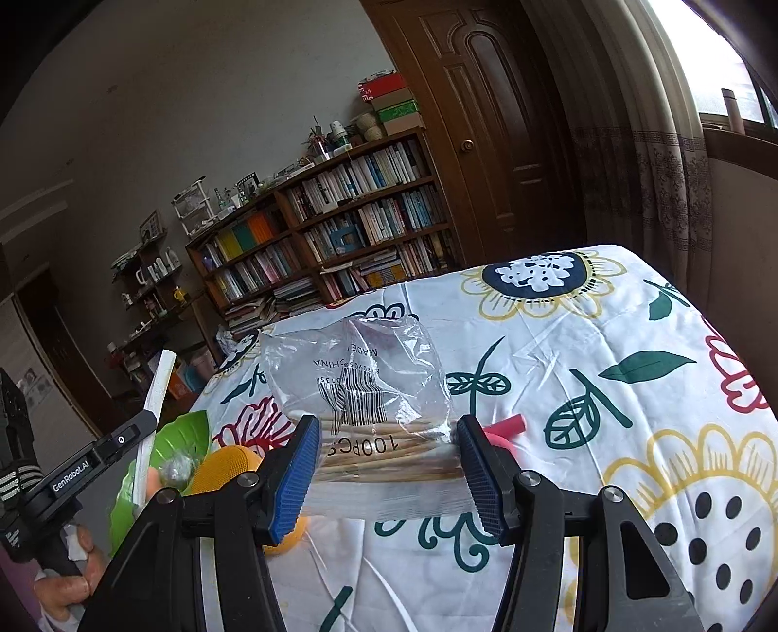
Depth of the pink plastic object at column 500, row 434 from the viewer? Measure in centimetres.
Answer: 20.6 cm, roughly.
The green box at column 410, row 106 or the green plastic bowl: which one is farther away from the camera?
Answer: The green box is further away.
